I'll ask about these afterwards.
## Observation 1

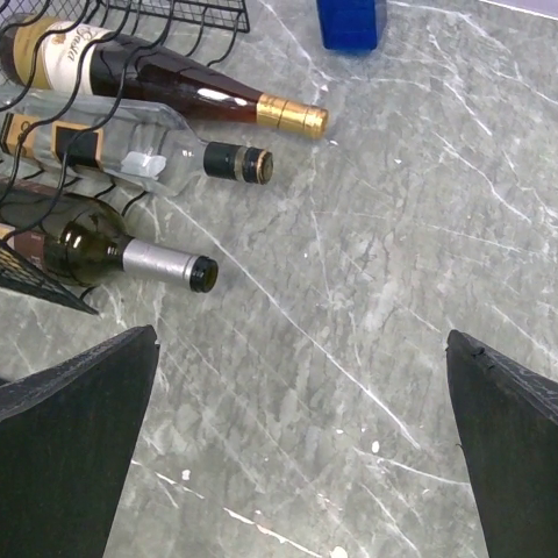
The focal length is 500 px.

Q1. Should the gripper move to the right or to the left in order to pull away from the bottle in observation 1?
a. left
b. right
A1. b

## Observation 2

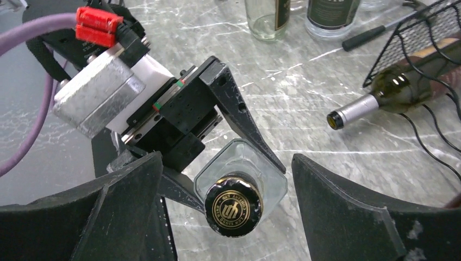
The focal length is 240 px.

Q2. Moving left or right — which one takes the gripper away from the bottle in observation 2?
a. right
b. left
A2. b

